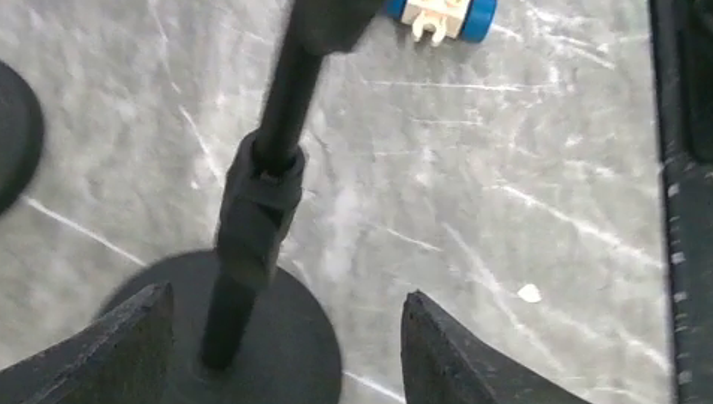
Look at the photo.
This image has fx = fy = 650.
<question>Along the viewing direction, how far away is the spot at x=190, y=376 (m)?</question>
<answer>About 0.283 m from the camera.</answer>
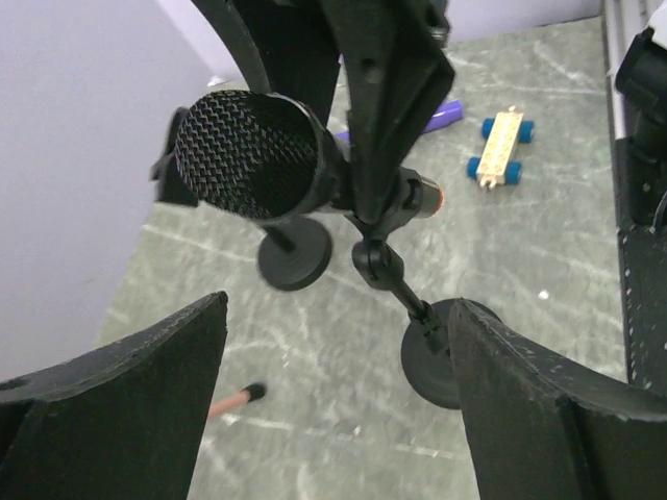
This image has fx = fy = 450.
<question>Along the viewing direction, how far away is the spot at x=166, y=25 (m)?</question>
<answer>About 0.830 m from the camera.</answer>
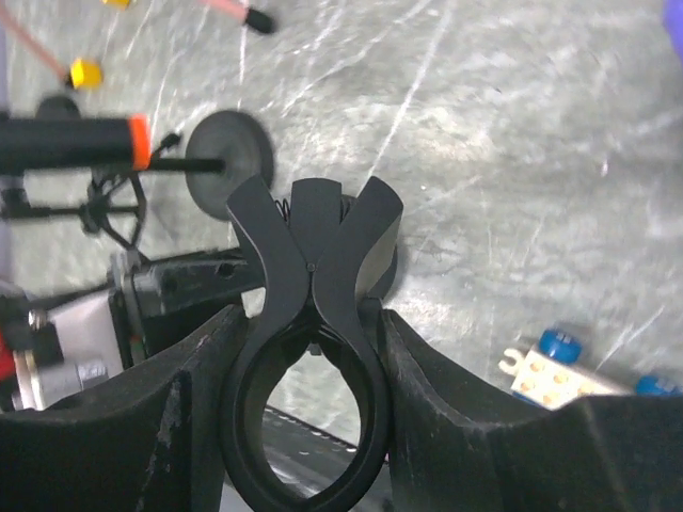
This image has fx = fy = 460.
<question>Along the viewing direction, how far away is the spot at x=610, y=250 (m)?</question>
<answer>About 0.320 m from the camera.</answer>
